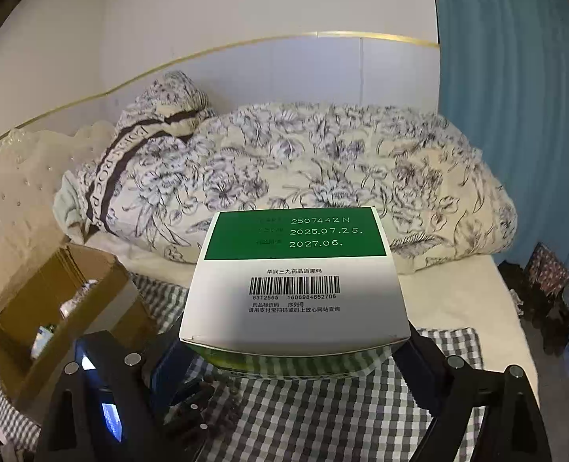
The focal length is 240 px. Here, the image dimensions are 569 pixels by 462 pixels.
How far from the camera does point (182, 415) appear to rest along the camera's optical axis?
0.166m

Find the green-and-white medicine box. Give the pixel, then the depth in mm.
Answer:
(295, 285), 95 mm

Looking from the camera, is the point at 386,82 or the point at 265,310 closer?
the point at 265,310

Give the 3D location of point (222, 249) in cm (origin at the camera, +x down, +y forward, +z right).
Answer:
(0.9, 11.1, -2.9)

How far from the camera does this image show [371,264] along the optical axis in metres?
0.100

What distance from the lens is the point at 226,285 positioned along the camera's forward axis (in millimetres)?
98

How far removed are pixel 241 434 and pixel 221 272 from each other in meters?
0.252

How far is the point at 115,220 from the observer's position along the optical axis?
1.575 feet

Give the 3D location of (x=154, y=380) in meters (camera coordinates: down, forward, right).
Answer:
(0.049, 0.062, -0.045)

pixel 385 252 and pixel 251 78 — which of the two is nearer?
pixel 385 252

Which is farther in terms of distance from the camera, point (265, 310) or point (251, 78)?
point (251, 78)

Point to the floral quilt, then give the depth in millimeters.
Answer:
(315, 166), 491 millimeters

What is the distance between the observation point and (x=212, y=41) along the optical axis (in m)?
0.913

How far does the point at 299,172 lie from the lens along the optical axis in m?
0.477

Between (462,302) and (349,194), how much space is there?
28.8 cm

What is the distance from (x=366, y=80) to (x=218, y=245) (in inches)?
40.40

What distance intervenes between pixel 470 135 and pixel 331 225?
3.758 ft

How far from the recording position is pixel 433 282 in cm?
38.3

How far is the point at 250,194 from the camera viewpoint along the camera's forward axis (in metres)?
0.449

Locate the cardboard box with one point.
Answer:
[58, 305]
